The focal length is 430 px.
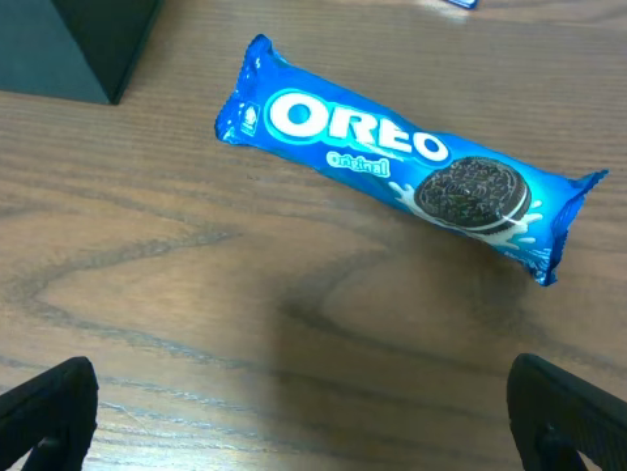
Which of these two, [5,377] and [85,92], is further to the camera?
[85,92]

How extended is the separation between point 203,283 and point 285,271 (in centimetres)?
4.1

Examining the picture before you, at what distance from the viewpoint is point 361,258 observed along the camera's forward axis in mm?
217

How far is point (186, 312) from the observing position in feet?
0.666

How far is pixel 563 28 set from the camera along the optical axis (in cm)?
28.7

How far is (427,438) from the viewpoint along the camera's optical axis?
7.33 inches

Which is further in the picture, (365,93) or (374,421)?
(365,93)

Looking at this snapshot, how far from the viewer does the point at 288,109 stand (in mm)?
205

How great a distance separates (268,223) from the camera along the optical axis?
22.3 centimetres

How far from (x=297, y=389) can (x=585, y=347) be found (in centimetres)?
13.8

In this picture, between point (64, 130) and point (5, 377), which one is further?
point (64, 130)

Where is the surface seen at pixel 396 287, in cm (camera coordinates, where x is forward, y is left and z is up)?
(21.2, -4.1, -2.6)

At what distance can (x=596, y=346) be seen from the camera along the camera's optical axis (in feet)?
0.672

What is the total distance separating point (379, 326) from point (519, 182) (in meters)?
0.090

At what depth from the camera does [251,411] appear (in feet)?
0.614

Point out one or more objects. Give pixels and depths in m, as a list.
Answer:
- Oreo pack [405, 156]: 0.193 m

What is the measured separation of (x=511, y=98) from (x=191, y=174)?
197 millimetres

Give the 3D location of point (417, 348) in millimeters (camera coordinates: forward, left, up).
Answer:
(201, -49, -53)
